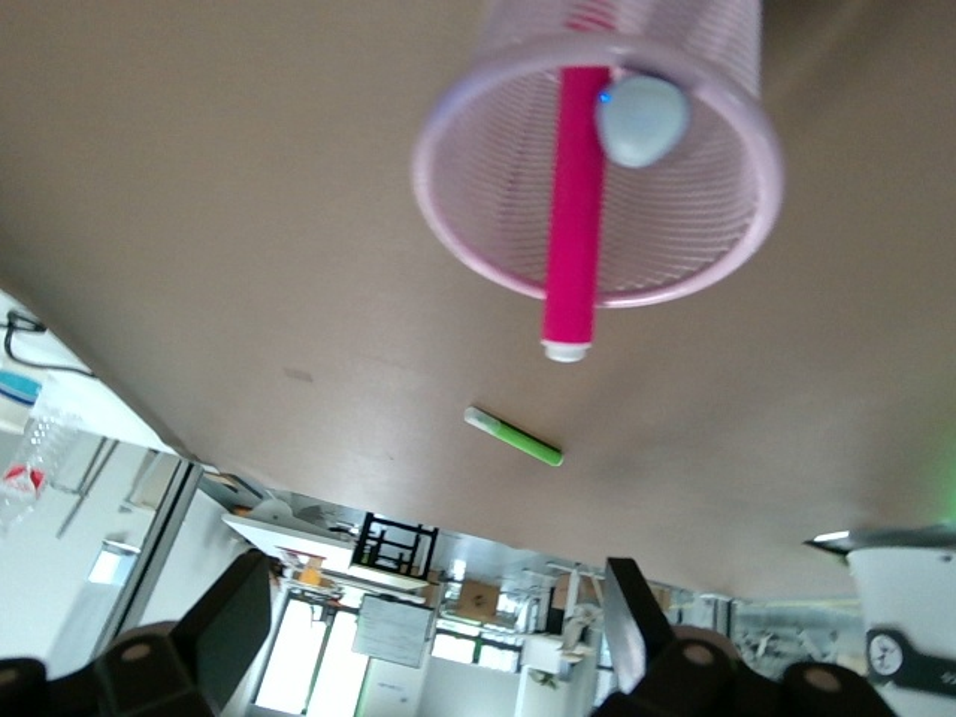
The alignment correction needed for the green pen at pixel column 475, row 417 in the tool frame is 9 mm to the right and 39 mm down.
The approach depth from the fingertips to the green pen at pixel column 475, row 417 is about 388 mm.
